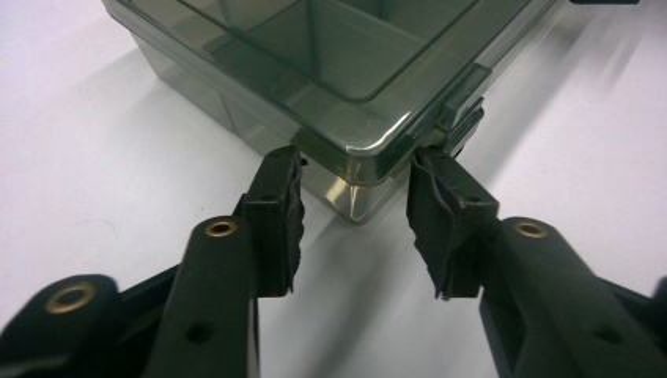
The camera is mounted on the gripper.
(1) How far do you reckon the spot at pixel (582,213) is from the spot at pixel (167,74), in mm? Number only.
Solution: 177
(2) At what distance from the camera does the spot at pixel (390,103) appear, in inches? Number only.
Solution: 3.7
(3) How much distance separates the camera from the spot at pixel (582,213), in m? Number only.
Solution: 0.124
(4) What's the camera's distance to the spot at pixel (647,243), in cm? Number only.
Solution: 11.8
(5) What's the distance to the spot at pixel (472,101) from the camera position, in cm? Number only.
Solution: 9.7
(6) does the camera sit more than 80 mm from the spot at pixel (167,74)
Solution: yes
